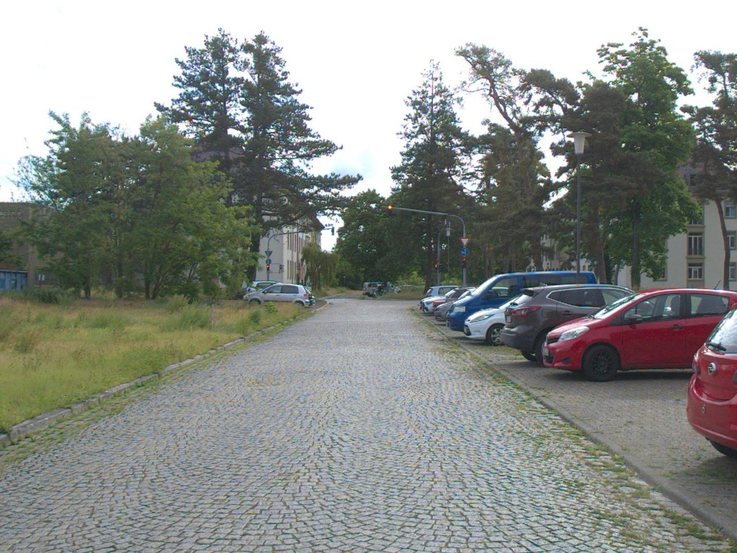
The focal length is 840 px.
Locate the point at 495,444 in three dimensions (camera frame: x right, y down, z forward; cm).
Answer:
(123, 155, 807)

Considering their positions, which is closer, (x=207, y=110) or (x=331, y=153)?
(x=207, y=110)

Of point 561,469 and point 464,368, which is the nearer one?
point 561,469

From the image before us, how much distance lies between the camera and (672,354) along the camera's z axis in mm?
13825

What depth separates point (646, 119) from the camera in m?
60.4

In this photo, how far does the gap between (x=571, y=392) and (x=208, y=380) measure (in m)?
5.77

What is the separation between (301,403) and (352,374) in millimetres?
3652

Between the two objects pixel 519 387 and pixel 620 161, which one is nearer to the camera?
pixel 519 387

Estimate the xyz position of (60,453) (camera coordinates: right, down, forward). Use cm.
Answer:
(-286, 157, 802)

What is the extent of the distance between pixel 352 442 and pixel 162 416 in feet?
10.0

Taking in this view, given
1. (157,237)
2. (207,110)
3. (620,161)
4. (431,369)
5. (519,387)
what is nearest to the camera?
(519,387)

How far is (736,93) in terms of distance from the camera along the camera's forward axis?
72.2m

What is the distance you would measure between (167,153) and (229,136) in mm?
18697

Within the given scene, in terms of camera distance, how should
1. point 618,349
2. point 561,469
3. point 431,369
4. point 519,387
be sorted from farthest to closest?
point 431,369 > point 618,349 > point 519,387 > point 561,469

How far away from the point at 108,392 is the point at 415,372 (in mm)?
5204

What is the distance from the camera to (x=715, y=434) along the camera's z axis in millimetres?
7006

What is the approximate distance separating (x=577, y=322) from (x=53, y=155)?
37.4 meters

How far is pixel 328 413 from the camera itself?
9.93 m

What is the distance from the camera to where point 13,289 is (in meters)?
44.3

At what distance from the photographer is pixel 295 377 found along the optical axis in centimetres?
1417

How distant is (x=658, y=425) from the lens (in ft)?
31.2

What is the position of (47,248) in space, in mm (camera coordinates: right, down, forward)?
(-16852, -1407, 45357)

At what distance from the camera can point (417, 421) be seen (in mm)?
9350
